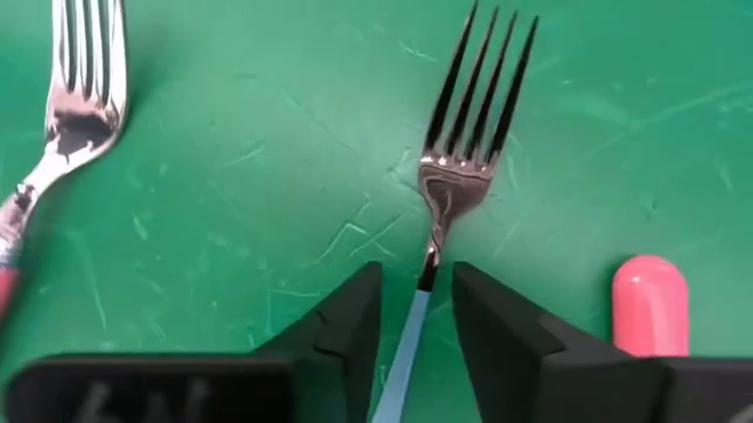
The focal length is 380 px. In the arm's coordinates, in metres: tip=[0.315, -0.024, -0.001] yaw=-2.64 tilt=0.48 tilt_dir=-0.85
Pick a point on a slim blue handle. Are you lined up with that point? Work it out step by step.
Slim blue handle: pixel (406, 346)
Spot straight below the gripper: (419, 276)
Error right in the picture ≈ -0.004 m
Error up in the picture ≈ -0.020 m
Picture right, in the arm's axes = (cos(yaw), sin(yaw)) = (cos(-2.64), sin(-2.64)) = (-0.877, -0.481)
Picture up, in the arm's axes = (-sin(yaw), cos(yaw)) = (0.481, -0.877)
Move = error right × picture right + error up × picture up = -0.004 × (-0.877, -0.481) + (-0.020) × (0.481, -0.877) = (-0.006, 0.019) m
Target = tip + move = (0.315, -0.024) + (-0.006, 0.019) = (0.309, -0.005) m
Length of the move = √((-0.006)² + 0.019²) = 0.01992 m
Lined up (within 0.02 m)? 0.01992 < 0.02, so yes
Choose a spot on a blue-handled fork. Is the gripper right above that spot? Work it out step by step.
Blue-handled fork: pixel (453, 176)
Spot straight below the gripper: (419, 276)
Error right in the picture ≈ 0.010 m
Error up in the picture ≈ 0.030 m
Picture right, in the arm's axes = (cos(yaw), sin(yaw)) = (cos(-2.64), sin(-2.64)) = (-0.877, -0.481)
Picture up, in the arm's axes = (-sin(yaw), cos(yaw)) = (0.481, -0.877)
Move = error right × picture right + error up × picture up = 0.010 × (-0.877, -0.481) + 0.030 × (0.481, -0.877) = (0.006, -0.031) m
Target = tip + move = (0.315, -0.024) + (0.006, -0.031) = (0.321, -0.055) m
Length of the move = √(0.006² + (-0.031)²) = 0.032 m
Lined up (within 0.02 m)? 0.032 ≥ 0.02, so no
